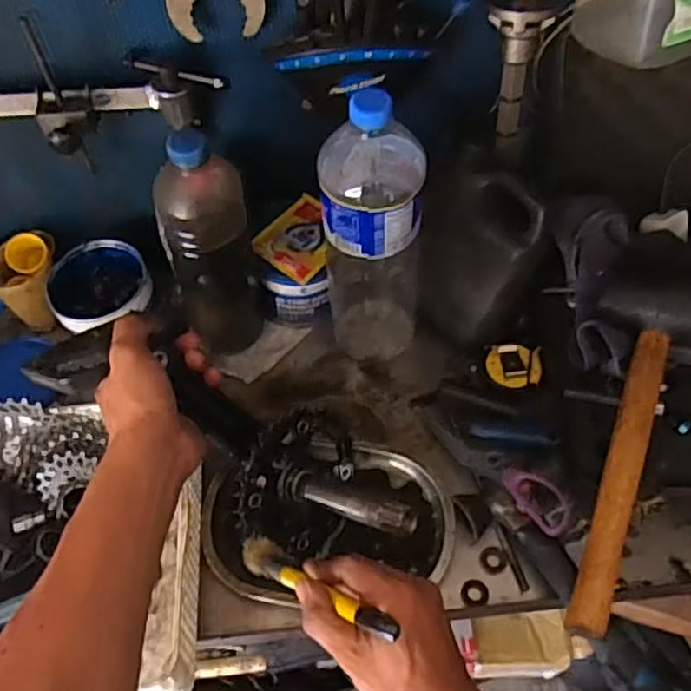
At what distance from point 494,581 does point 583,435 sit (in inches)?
6.08

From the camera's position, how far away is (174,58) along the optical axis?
0.565 m

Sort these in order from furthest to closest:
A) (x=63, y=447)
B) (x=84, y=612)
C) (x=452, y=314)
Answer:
(x=452, y=314), (x=63, y=447), (x=84, y=612)

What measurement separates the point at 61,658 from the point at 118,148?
1.558 feet

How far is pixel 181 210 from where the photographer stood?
0.553 m

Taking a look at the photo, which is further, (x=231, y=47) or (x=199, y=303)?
(x=199, y=303)

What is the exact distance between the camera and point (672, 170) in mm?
672

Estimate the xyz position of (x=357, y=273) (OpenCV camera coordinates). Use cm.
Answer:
(1.1, -6.6, 62.0)

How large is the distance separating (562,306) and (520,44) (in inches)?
10.32

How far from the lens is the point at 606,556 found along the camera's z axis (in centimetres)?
53.2

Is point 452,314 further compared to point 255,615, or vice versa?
point 452,314

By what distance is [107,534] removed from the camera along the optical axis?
1.265 feet

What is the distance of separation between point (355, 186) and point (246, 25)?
0.167 meters

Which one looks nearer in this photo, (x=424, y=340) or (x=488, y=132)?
(x=488, y=132)

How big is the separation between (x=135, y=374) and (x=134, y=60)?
11.26 inches

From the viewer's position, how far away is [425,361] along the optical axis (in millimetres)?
716

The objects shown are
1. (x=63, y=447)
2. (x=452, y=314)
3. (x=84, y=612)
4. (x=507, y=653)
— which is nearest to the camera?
(x=84, y=612)

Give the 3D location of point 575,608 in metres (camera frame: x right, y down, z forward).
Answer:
(0.178, 0.203, 0.518)

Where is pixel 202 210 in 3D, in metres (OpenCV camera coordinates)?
(-0.118, -0.111, 0.554)

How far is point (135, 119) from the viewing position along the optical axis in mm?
615

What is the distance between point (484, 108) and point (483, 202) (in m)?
0.083

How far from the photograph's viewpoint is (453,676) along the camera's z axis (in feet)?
1.419

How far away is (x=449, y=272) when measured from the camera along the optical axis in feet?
2.197
